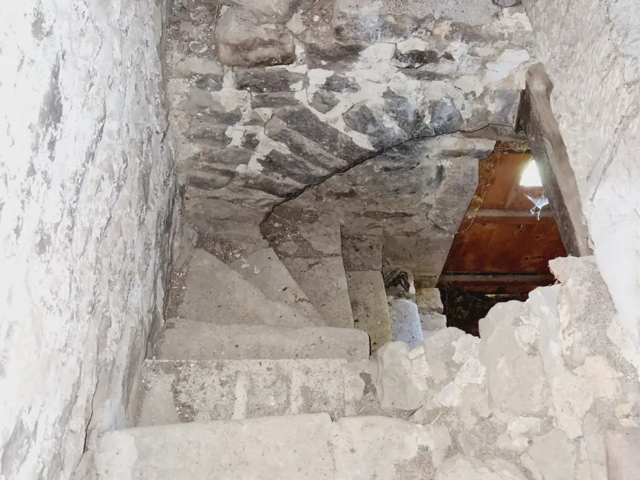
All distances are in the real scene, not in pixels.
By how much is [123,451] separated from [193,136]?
1.50 metres

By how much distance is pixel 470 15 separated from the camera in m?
2.14

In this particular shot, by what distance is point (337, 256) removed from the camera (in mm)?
3334

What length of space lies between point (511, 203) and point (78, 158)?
405 cm

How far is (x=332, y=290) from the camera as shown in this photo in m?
3.18

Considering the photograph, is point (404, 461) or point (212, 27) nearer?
point (404, 461)

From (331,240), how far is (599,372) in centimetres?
227

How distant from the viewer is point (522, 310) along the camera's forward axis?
144 centimetres

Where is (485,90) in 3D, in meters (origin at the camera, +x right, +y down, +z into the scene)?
(0.75, -0.68, 2.41)

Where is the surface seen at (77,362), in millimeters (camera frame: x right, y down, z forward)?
(-601, 305, 1284)

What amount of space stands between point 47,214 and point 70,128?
0.22m

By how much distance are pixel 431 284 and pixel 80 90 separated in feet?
11.6

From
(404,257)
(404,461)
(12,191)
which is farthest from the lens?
(404,257)

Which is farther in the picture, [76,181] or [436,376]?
[436,376]

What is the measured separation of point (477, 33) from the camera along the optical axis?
2.18 m

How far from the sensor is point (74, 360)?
1257mm

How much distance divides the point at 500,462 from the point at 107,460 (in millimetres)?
1064

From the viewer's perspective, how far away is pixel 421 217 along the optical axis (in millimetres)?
3642

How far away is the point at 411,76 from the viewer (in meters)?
2.33

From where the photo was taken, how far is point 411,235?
3821 millimetres

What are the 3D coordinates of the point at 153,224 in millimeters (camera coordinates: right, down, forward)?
(-688, -66, 2147)

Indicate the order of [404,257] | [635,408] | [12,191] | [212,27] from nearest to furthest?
[12,191]
[635,408]
[212,27]
[404,257]

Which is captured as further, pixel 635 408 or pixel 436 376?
pixel 436 376
